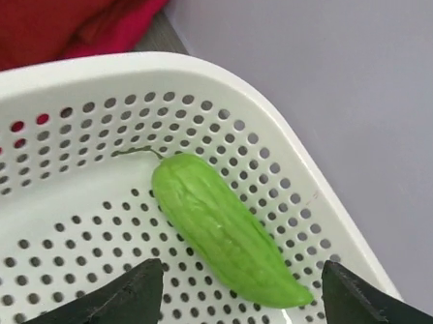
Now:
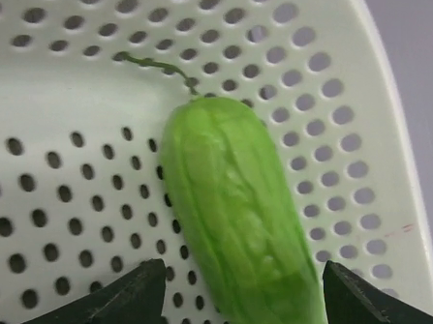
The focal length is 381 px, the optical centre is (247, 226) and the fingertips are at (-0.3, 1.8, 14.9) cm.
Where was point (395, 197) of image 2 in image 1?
[300, 179]
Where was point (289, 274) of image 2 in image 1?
[245, 247]
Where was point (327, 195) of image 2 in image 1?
[267, 189]
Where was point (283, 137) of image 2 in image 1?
[229, 162]
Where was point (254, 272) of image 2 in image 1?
[221, 250]
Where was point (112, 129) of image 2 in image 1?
[125, 192]
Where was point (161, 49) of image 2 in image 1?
[134, 141]
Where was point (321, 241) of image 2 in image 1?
[275, 219]
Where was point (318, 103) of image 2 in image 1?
[237, 137]
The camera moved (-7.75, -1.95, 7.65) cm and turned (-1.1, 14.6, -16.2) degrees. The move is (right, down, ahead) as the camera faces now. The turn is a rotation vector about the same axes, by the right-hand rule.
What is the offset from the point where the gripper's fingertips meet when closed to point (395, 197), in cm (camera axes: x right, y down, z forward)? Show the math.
In image 1: (300, 179)
Lens distortion: small
Without the rotation = (300, 179) rotated by (1.1, -14.6, 16.2) degrees = (216, 175)
Disparity in x = 216 - 395 = -179 px
Pixels from centre = 216 - 247 = -31 px
Depth = (focal length · move right - pixels from centre · move ahead) / disparity = (381 · (-7.75) - (-31) · 7.65) / (-179) = (-2952.75 - (-237.15)) / (-179) = -2715.6 / (-179) = 15.2 cm
Right of the camera = (x - centre x) · depth / focal length = (395 - 247) · 15.2 / 381 = 5.9 cm
Down from the camera = (y - centre y) · depth / focal length = (197 - 226) · 15.2 / 381 = -1.2 cm
From the fingertips = (right, down, depth) - fingertips = (5.9, -1.2, 15.2) - (-0.3, 1.8, 14.9) = (6.2, -3.0, 0.3) cm
Between the fingers? no
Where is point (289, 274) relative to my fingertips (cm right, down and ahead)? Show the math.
In image 1: (245, 247)
Lens distortion: small
Without the rotation = (245, 247) rotated by (1.1, -14.6, 16.2) degrees = (142, 225)
Disparity in x = 142 - 289 = -147 px
Pixels from centre = 142 - 247 = -105 px
Depth = (focal length · move right - pixels from centre · move ahead) / disparity = (381 · (-7.75) - (-105) · 7.65) / (-147) = (-2952.75 - (-803.25)) / (-147) = -2149.5 / (-147) = 14.6 cm
Right of the camera = (x - centre x) · depth / focal length = (289 - 247) · 14.6 / 381 = 1.6 cm
Down from the camera = (y - centre y) · depth / focal length = (274 - 226) · 14.6 / 381 = 1.8 cm
From the fingertips = (right, down, depth) - fingertips = (1.6, 1.8, 14.6) - (-0.3, 1.8, 14.9) = (1.9, 0.0, -0.3) cm
Between the fingers? yes
